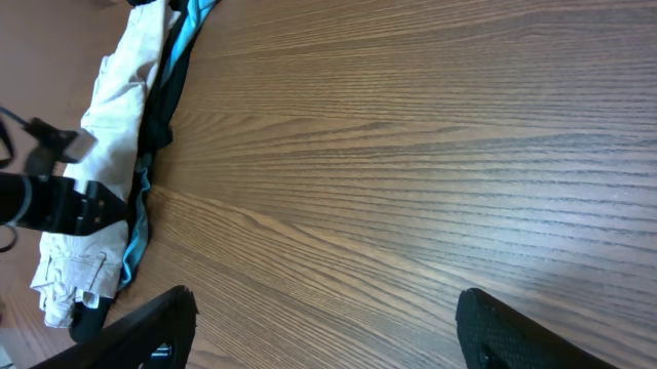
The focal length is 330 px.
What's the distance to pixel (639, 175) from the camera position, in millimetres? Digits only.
221
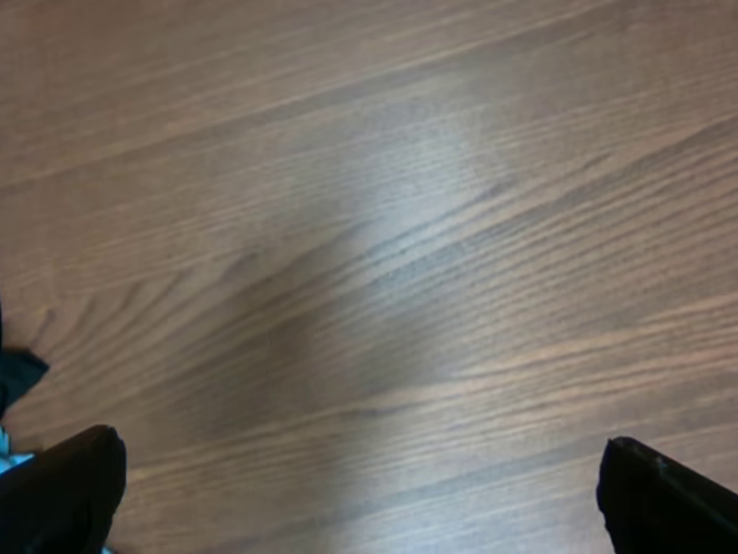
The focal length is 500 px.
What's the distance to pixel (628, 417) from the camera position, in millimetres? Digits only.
359
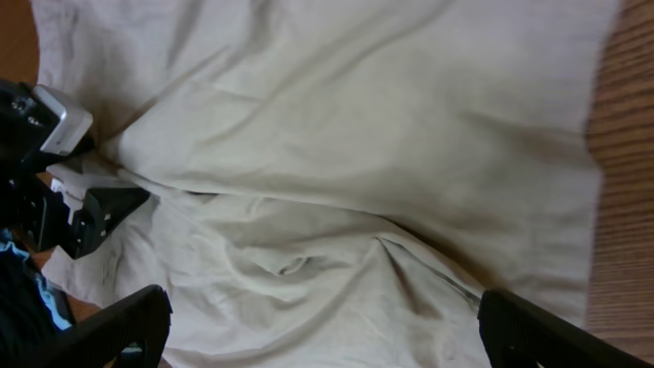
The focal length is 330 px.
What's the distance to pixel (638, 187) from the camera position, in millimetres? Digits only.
204
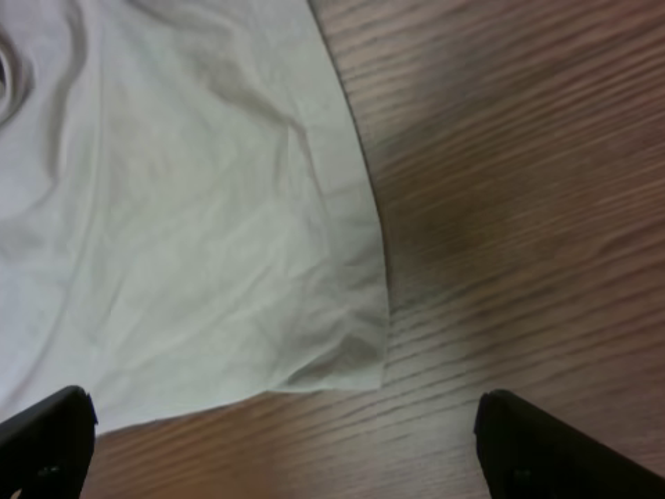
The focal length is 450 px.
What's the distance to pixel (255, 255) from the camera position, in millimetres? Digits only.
267
